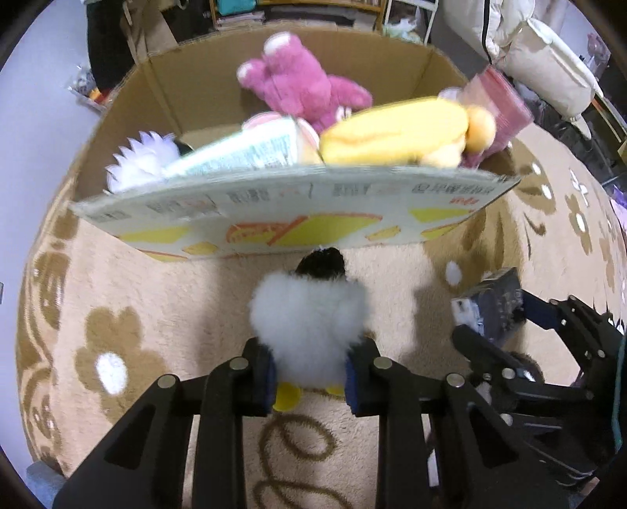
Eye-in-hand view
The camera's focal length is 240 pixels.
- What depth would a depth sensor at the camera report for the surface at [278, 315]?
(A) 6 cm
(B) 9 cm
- B
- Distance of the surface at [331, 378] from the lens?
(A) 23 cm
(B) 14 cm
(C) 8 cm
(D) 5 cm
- C
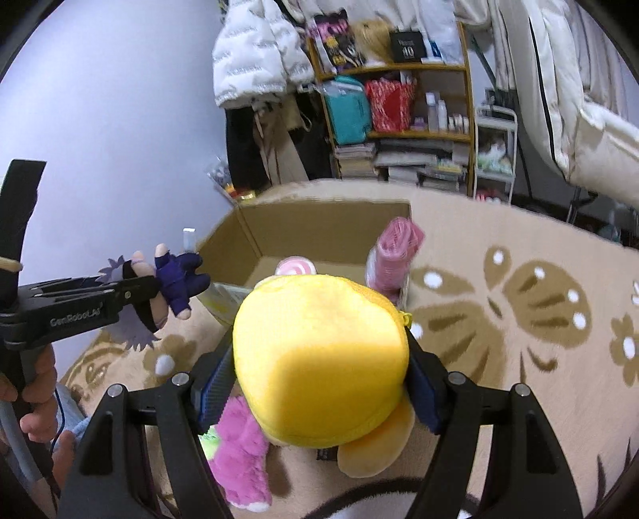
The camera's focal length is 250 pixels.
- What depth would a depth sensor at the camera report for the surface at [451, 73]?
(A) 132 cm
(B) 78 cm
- B
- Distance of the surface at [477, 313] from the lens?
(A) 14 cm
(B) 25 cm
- B
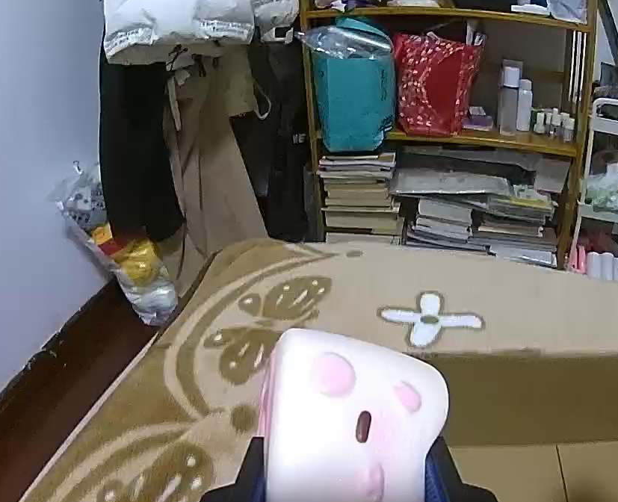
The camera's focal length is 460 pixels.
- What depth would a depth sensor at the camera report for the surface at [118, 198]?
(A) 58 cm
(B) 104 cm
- B
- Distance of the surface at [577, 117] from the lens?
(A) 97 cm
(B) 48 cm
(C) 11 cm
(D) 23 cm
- A
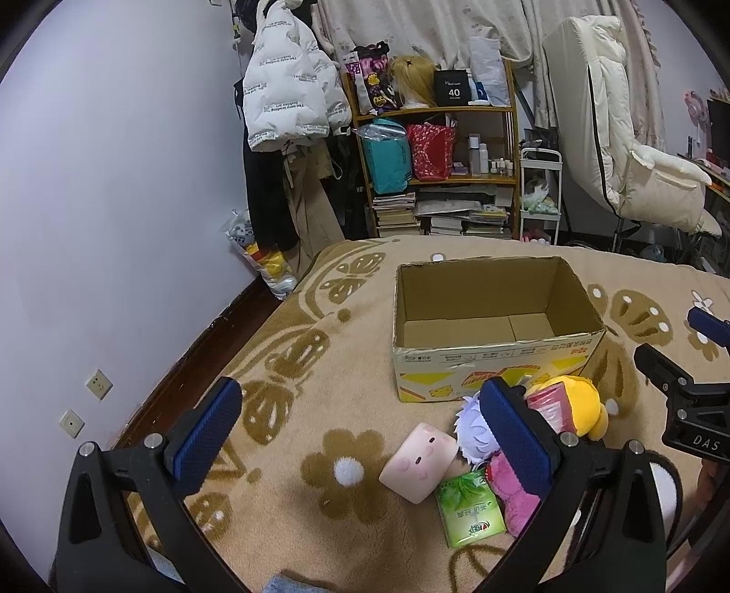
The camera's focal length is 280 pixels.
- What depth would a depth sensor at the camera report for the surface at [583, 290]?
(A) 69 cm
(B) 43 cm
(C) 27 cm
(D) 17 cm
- C
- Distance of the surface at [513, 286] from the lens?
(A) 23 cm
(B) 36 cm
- B
